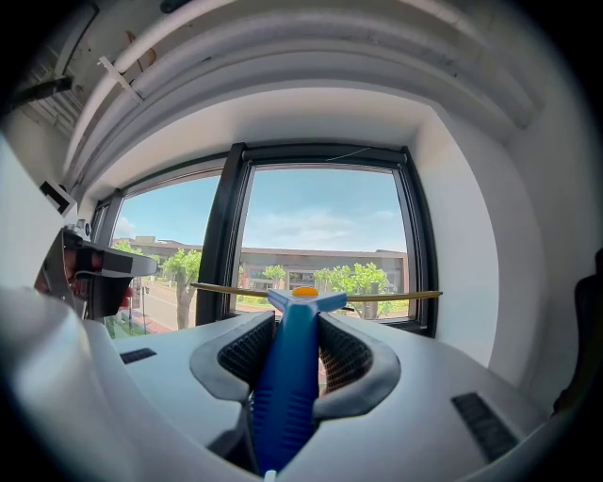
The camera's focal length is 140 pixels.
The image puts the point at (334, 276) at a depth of 0.54 meters.
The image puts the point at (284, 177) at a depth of 0.64 meters.
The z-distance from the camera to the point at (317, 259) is 0.56 meters.
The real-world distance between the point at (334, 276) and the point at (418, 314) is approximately 0.37 meters.
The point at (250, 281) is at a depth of 0.57 meters.
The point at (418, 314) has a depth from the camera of 0.40 meters.
